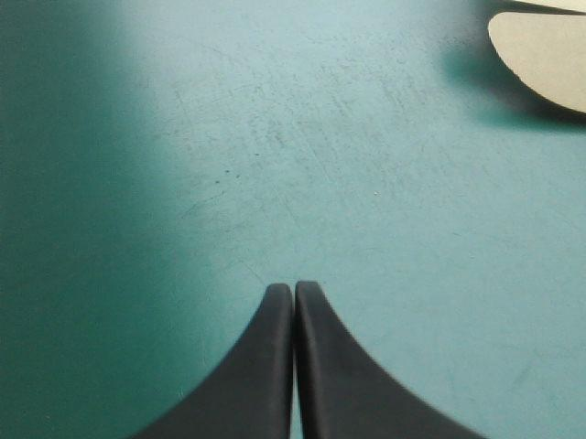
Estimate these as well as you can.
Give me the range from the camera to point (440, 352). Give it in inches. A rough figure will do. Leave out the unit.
10
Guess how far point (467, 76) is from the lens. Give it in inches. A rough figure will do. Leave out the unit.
17
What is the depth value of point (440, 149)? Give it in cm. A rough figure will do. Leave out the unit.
37
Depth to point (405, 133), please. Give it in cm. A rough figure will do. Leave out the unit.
39
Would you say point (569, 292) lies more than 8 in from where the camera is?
Yes.
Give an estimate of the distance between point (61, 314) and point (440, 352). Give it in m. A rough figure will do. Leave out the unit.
0.23
